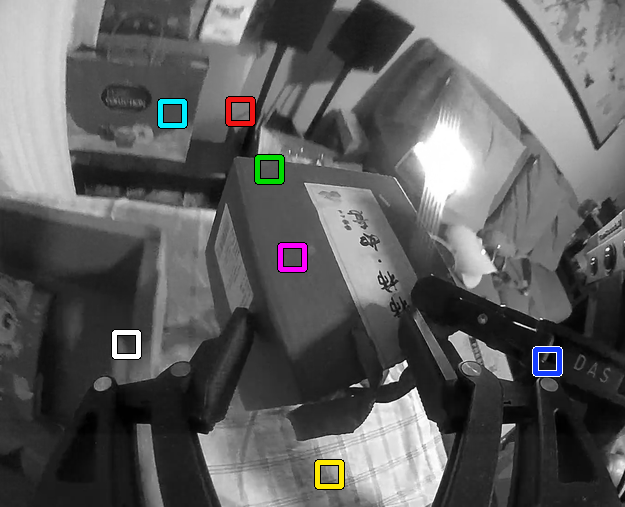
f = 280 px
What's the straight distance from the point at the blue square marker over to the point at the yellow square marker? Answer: My estimate is 10.4 inches.
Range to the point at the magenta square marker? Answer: It's 4.8 inches away.
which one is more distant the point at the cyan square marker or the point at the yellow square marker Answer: It's the point at the cyan square marker.
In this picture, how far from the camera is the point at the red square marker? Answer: Its depth is about 37.2 inches.
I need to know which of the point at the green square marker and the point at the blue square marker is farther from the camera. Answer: Probably the point at the green square marker.
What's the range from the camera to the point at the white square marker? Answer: That's 8.7 inches.
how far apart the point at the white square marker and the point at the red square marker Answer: Estimated: 37.6 inches.
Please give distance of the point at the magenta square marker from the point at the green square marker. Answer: Approximately 2.0 inches.
